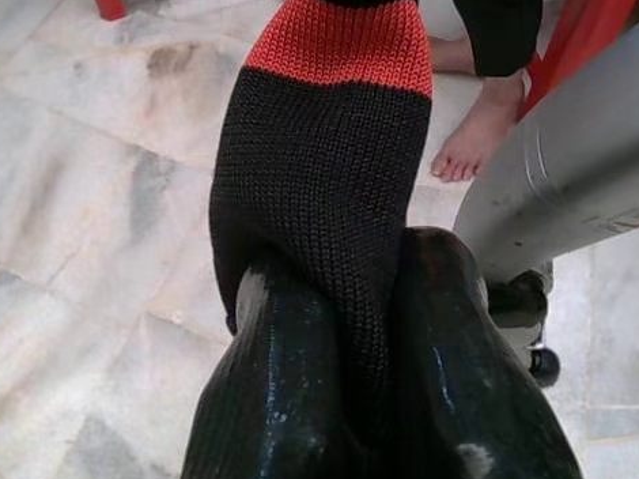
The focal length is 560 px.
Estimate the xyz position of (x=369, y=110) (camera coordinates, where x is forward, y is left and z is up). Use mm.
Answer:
(85, -8, 20)

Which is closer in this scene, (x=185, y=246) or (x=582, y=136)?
(x=582, y=136)

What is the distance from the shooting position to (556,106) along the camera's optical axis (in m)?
0.337

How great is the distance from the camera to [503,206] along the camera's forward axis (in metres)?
0.383

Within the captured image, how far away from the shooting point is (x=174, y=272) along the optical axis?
926 millimetres

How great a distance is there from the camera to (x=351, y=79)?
8.8 centimetres

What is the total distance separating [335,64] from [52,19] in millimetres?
1374

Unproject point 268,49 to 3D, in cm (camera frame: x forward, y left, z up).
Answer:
(9.4, 0.9, 3.3)

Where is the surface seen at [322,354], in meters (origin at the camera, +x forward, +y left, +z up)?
(0.062, 0.000, -0.013)

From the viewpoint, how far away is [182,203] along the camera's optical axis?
3.220 ft

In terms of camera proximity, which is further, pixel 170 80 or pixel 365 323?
pixel 170 80

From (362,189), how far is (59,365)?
928 millimetres

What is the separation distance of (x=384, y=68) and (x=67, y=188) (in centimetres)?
105.5

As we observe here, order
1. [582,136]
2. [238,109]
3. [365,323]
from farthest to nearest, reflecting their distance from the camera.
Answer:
[582,136] → [238,109] → [365,323]

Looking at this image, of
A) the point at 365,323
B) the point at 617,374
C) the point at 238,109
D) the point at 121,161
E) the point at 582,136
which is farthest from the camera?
the point at 121,161

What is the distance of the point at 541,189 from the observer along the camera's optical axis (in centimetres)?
35.0

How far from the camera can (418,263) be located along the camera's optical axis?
77mm

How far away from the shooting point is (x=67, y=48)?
3.883 feet

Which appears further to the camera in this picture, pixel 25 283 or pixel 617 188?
pixel 25 283

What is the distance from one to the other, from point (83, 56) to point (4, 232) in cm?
42.2

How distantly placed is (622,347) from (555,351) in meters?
0.098

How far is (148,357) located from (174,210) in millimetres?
263

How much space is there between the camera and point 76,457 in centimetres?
81.4
